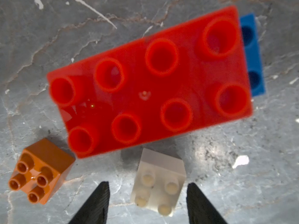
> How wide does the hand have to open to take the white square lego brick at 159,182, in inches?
Around 1.2 inches
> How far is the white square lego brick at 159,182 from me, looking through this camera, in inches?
Around 3.7 inches
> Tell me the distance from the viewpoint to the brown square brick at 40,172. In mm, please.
Around 103 millimeters
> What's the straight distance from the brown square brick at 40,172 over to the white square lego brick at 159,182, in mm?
Around 85 millimeters
